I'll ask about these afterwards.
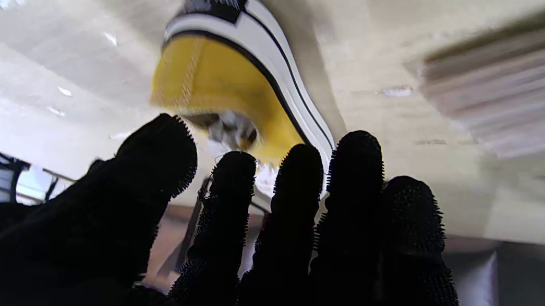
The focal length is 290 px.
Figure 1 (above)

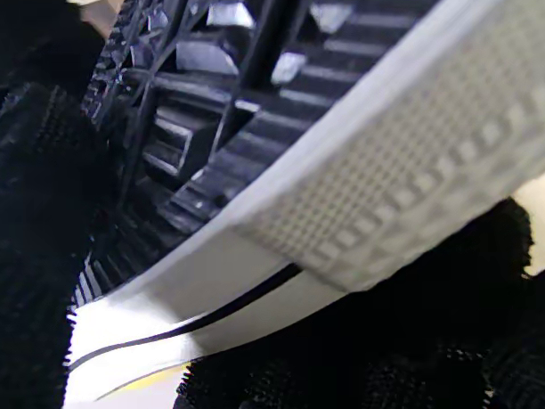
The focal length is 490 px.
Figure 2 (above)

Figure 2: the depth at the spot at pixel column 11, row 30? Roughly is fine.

19 centimetres.

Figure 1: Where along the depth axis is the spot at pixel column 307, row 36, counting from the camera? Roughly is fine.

16 centimetres.

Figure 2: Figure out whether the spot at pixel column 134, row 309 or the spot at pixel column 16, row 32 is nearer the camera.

The spot at pixel column 134, row 309.

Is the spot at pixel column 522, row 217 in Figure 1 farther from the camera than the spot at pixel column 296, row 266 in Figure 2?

Yes.

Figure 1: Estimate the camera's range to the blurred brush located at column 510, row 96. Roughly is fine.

17 centimetres.

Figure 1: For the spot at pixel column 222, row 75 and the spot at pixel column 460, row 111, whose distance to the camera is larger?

The spot at pixel column 460, row 111.

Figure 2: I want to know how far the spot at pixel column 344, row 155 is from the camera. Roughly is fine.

6 centimetres.

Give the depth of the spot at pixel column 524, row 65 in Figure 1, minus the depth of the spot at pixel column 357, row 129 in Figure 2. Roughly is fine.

9 centimetres.

